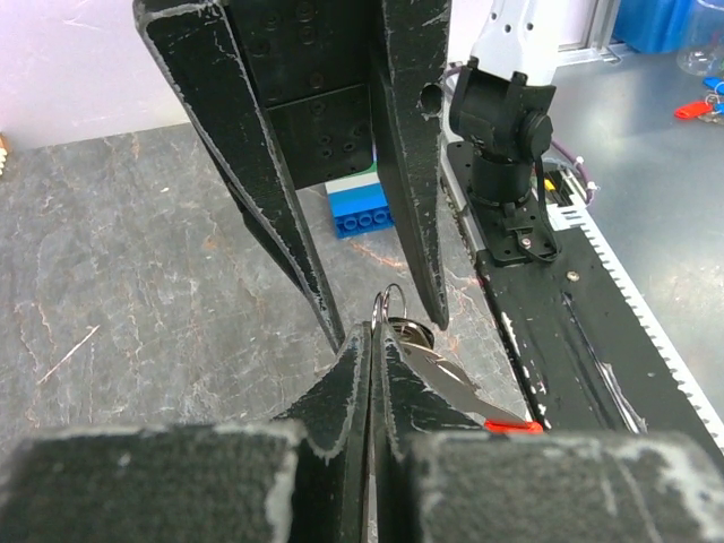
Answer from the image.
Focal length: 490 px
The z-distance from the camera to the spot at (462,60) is 746 mm.
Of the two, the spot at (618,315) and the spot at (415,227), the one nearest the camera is the spot at (415,227).
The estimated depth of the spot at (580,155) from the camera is 569 mm.
